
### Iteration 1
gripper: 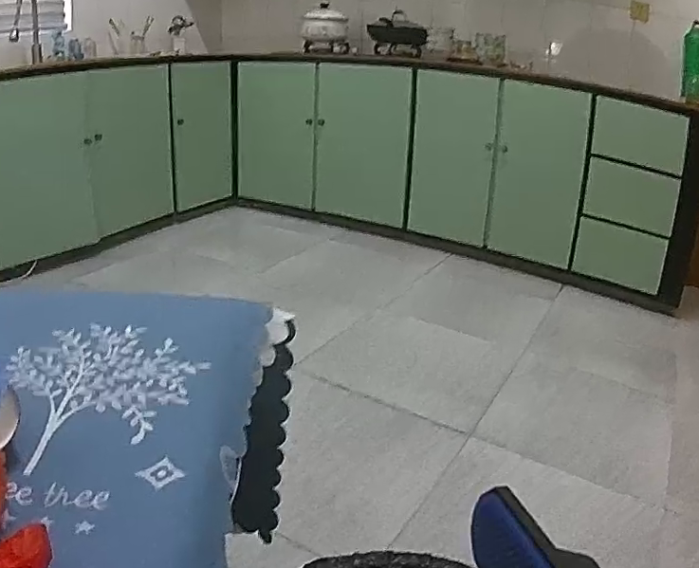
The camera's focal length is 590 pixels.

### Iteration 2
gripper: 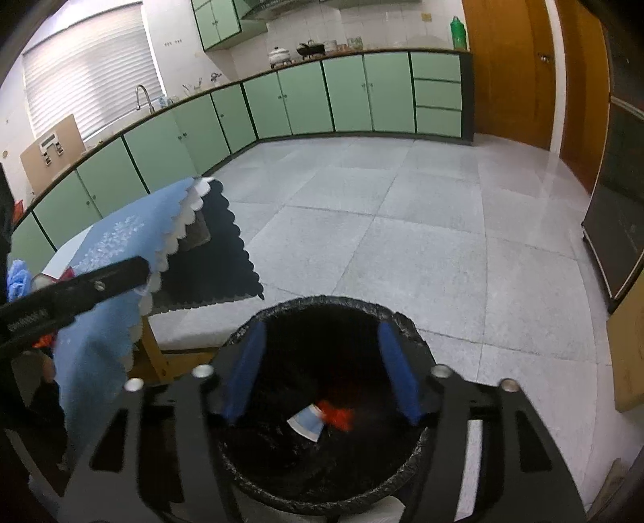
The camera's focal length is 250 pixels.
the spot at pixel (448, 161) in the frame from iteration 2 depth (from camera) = 1.34 m
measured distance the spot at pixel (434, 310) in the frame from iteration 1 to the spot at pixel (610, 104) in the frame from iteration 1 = 1.01 m

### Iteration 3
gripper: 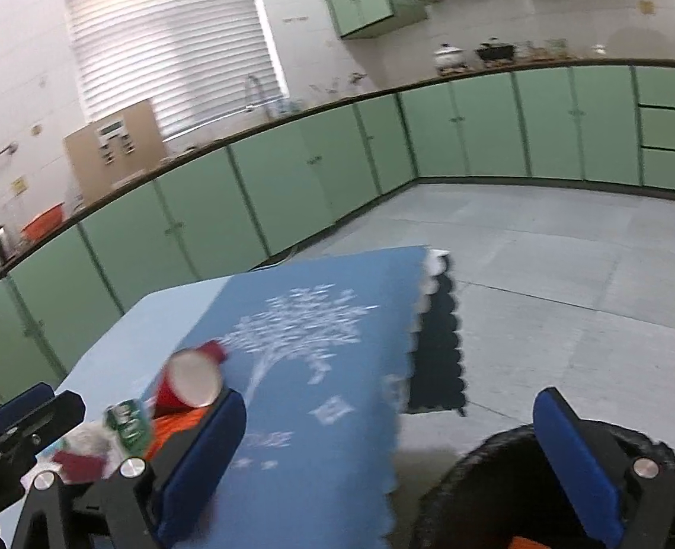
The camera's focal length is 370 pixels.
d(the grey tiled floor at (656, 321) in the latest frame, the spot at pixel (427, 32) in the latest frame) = 2.71 m
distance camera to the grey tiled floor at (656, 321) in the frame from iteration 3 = 0.75 m
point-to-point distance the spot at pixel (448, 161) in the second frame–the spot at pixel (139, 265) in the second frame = 1.66 m
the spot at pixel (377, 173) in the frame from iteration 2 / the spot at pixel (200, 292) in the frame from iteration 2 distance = 1.13 m
